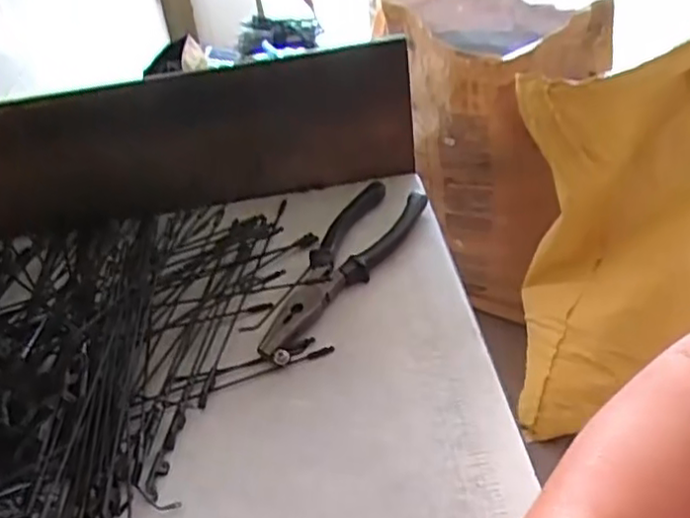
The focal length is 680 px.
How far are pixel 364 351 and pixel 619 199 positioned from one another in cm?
74.5

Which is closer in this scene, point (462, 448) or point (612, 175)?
point (462, 448)

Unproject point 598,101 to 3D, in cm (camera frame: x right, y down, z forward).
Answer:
(33.9, -21.1, 90.5)

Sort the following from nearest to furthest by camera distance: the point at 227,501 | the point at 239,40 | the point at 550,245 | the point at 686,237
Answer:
1. the point at 227,501
2. the point at 686,237
3. the point at 550,245
4. the point at 239,40

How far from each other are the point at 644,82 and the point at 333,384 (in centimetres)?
70.5

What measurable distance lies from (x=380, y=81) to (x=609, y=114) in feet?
1.712

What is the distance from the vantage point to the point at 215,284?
0.488 m

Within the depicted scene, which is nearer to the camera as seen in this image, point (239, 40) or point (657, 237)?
point (657, 237)

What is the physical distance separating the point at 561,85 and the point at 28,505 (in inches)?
31.63

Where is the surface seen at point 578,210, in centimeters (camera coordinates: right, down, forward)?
(37.1, -7.8, 107.5)

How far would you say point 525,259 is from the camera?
1279mm

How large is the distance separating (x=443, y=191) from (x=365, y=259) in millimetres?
770

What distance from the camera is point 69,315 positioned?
429 mm

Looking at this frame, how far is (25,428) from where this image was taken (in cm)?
37.0

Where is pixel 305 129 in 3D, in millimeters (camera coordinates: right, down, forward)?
(-31, -101, 530)

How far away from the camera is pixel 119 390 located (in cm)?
38.4

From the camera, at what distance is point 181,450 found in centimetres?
37.3

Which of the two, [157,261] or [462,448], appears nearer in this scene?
[462,448]

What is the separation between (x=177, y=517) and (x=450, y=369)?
169mm

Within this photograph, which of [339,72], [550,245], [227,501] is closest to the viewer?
[227,501]

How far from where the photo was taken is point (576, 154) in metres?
0.986

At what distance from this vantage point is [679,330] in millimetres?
1067

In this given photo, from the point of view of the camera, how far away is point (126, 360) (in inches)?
15.57
